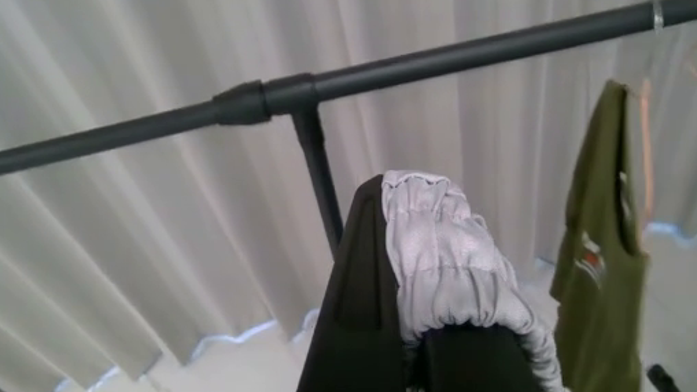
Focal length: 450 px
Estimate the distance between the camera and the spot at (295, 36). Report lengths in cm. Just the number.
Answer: 97
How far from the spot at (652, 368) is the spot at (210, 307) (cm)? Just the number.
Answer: 131
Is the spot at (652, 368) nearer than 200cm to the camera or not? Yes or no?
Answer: yes
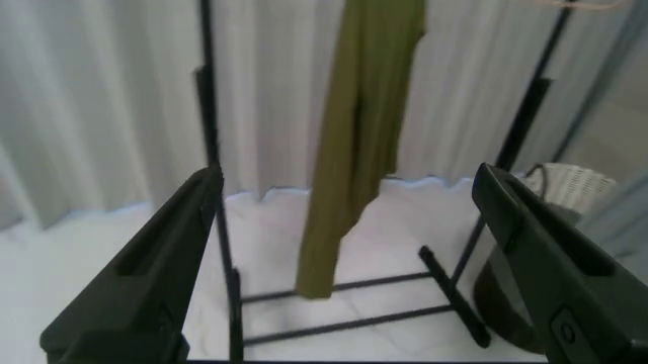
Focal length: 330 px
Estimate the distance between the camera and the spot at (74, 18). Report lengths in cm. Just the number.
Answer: 97
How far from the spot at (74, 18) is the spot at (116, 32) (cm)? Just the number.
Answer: 12
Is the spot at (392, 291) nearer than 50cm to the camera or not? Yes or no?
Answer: no
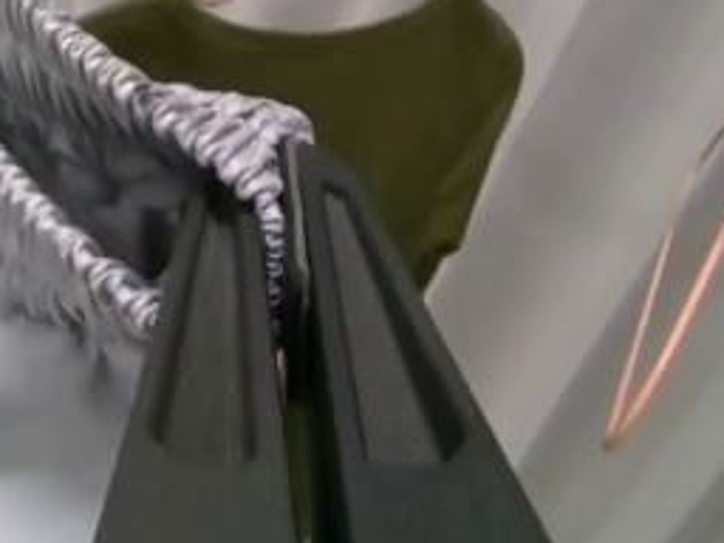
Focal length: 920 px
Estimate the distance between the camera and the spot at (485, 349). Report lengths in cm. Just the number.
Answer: 126
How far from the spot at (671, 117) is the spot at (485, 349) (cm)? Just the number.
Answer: 37
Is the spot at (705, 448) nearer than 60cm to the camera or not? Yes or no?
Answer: no
